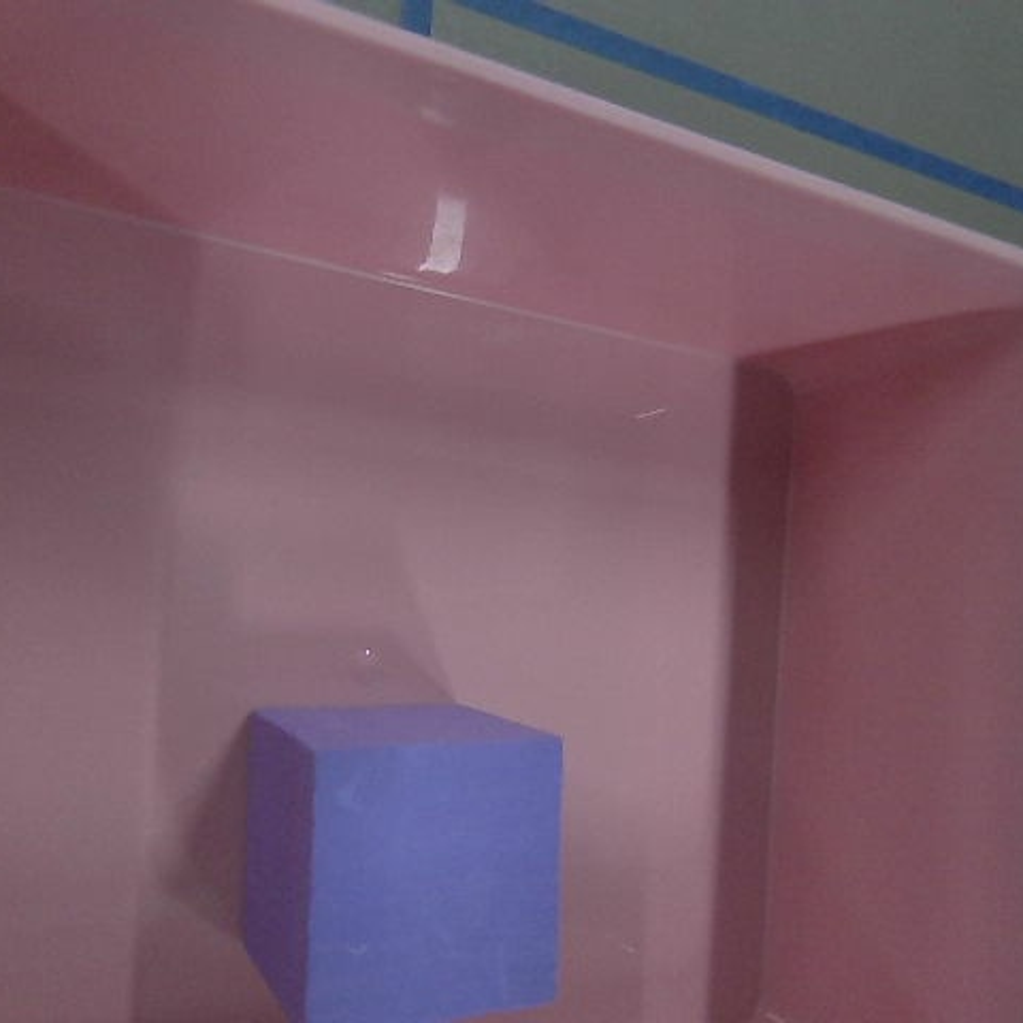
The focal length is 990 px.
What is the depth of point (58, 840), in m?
0.239
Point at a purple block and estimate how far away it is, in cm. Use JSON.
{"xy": [403, 821], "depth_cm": 21.6}
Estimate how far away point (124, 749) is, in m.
0.247
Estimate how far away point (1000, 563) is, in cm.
27.5
